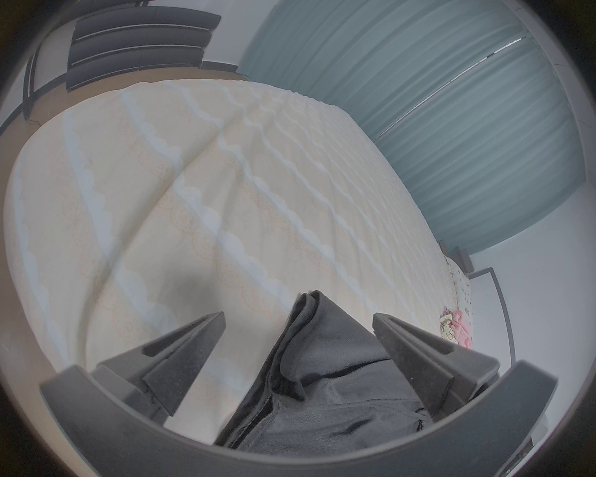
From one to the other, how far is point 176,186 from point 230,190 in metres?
0.05

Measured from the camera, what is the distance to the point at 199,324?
6.8cm

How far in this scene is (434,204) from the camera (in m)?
1.27

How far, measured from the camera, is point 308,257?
0.575 feet

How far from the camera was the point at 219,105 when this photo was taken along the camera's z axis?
0.18 meters

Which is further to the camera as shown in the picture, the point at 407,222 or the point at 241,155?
the point at 407,222

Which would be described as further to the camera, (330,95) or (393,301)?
(330,95)

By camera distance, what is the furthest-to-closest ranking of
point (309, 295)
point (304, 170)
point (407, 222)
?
1. point (407, 222)
2. point (304, 170)
3. point (309, 295)

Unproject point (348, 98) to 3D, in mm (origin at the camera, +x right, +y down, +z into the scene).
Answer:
(445, -1214, 1095)

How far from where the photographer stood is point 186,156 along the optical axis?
0.419 feet

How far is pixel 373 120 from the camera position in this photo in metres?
1.11

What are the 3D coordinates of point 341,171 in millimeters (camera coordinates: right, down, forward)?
(101, -150, 343)

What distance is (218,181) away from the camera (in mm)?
143

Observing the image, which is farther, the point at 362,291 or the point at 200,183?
the point at 362,291

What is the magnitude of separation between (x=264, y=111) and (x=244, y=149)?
14.4cm

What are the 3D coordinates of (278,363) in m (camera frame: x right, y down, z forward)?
(-0.014, 0.097, 0.104)

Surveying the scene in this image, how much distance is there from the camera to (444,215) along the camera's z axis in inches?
50.44

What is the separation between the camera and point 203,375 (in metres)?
0.08

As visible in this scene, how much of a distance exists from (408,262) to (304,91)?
167.9cm

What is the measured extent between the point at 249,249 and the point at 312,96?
5.631 ft

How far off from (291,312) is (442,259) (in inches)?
60.06

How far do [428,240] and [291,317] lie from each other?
41.19 inches

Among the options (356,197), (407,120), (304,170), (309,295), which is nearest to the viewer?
(309,295)
